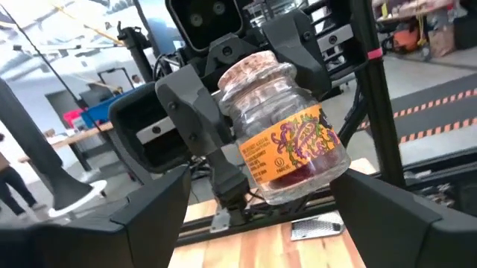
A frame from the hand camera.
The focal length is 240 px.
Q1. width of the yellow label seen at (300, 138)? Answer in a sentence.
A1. My estimate is 1.9 cm.

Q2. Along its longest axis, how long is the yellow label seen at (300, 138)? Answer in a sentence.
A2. My estimate is 3.8 cm.

